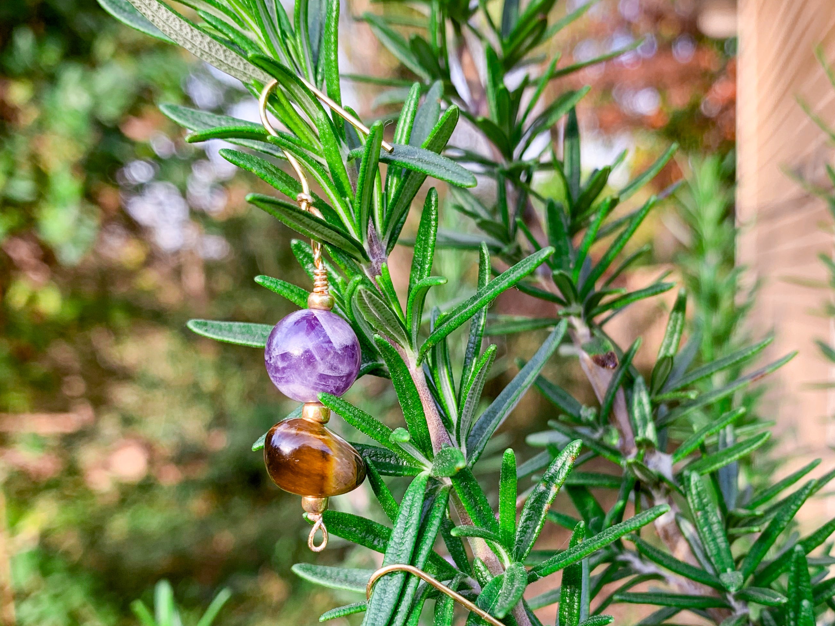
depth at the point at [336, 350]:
4 inches
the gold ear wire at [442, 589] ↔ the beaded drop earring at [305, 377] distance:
1 inch
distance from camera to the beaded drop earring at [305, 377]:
4 inches
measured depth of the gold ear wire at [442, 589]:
3 inches
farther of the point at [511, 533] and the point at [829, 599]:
the point at [829, 599]
